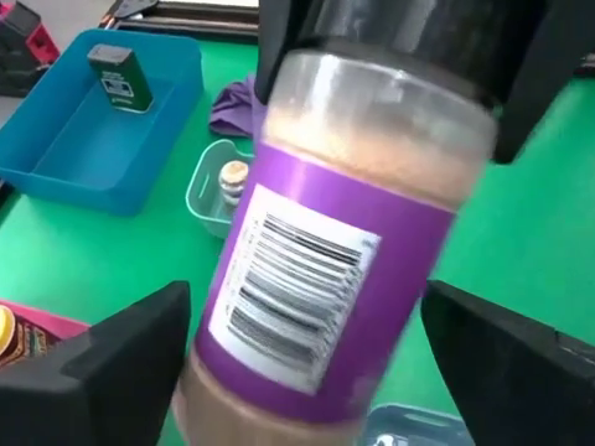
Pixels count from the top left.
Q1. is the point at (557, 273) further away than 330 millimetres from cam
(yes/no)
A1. Yes.

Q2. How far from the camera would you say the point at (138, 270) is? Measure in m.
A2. 0.428

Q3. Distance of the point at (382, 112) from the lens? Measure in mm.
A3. 67

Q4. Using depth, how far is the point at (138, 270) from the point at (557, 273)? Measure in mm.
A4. 433

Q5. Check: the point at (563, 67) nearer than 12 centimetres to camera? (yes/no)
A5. Yes.

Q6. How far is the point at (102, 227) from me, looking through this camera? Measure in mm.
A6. 457

